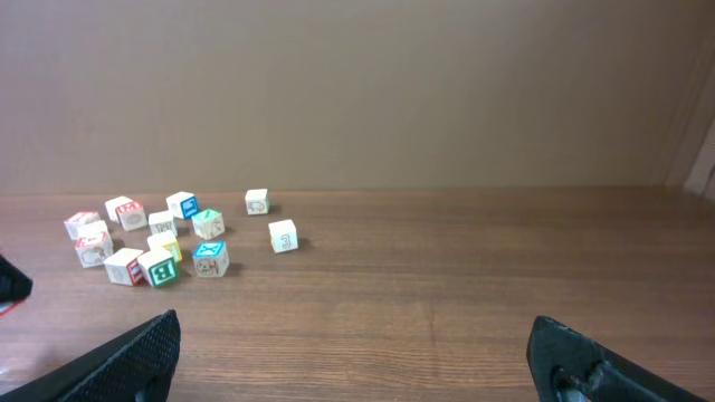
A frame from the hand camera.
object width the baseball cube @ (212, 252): 3.8cm
